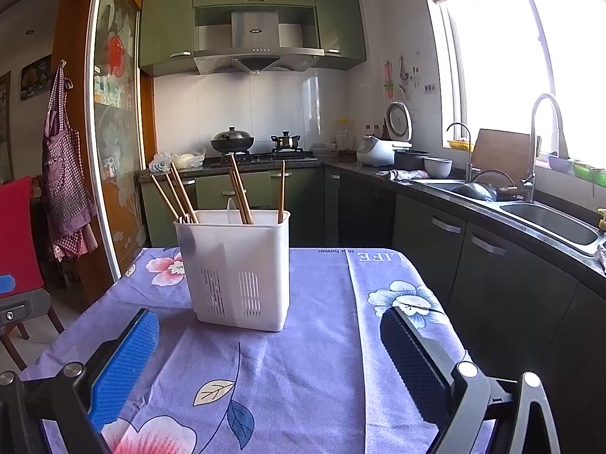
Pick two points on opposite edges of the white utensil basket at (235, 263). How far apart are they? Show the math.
Real size ≈ 16.2 cm
Opposite edges: (231, 325), (232, 210)
Apparent size = √((232 - 231)² + (325 - 210)²) = 115 px
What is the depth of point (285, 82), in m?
2.083
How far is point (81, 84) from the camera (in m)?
0.946
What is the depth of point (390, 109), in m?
1.474
